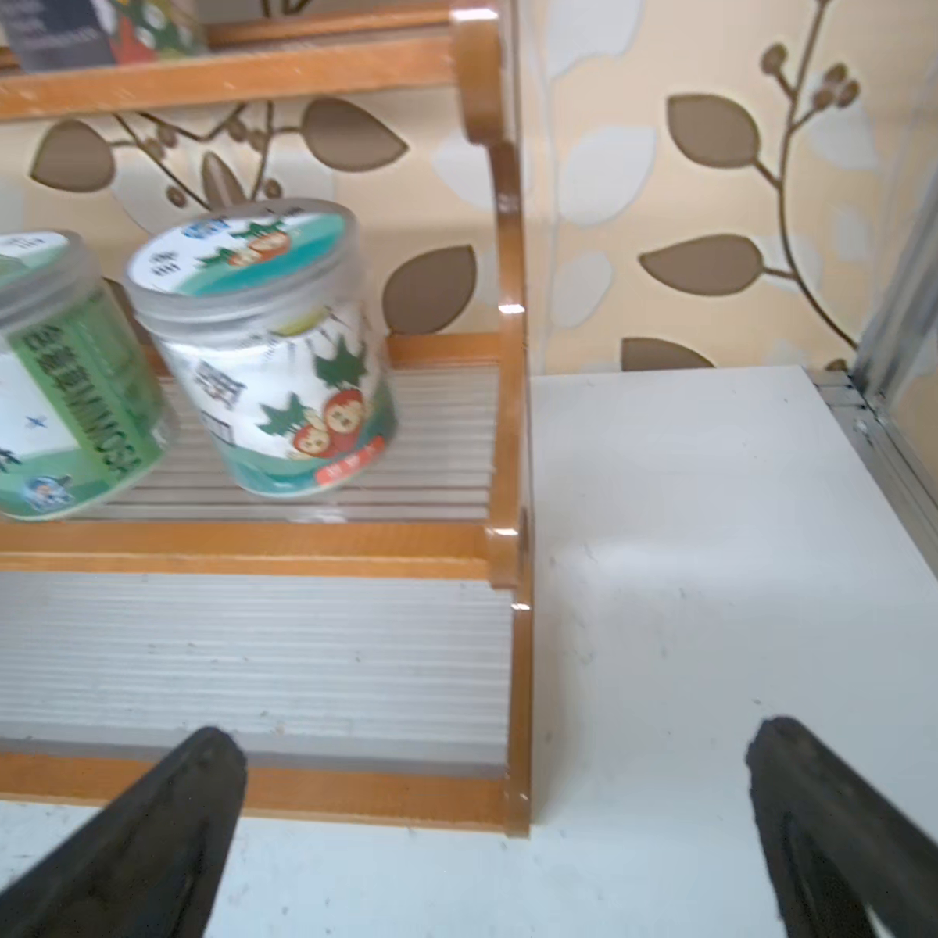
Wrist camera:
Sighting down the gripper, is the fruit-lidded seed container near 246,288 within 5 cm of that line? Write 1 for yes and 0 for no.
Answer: 0
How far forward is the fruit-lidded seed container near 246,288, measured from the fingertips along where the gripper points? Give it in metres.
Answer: 0.110 m.
